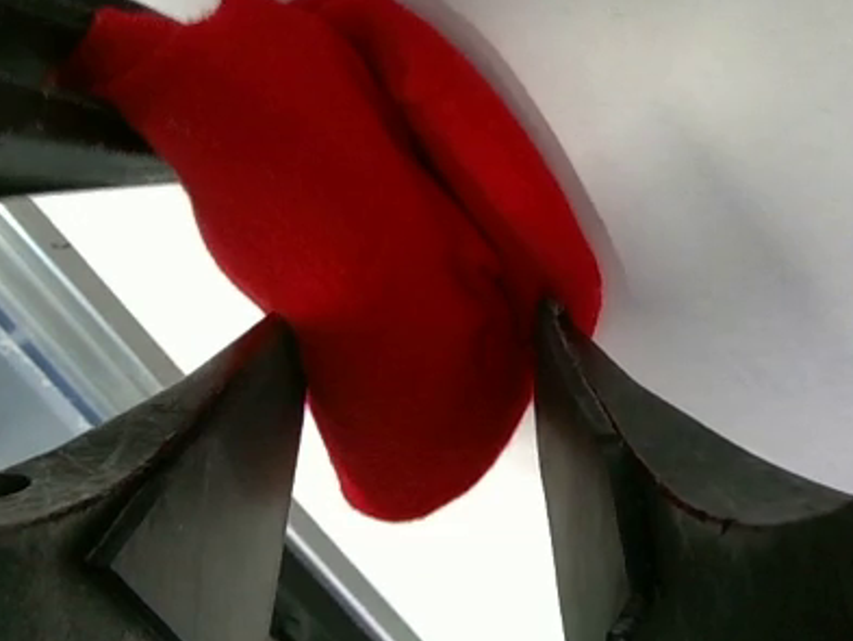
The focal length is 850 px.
1. Tell me how far the end effector's fingertips are from the red sock seen at [374, 196]. Answer in centimeters.
3.5 cm
